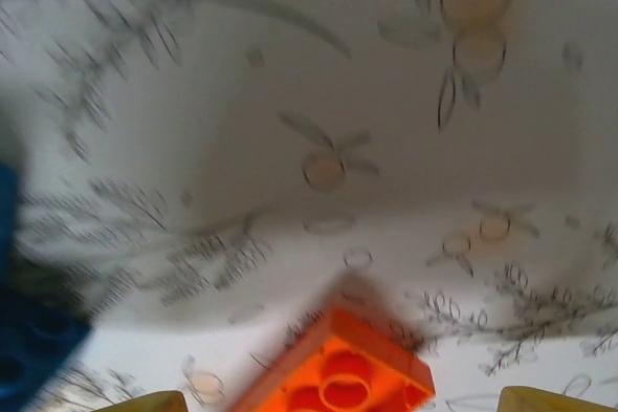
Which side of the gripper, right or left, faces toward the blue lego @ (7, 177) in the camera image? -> left
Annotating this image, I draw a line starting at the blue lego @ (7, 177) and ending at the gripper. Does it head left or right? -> right
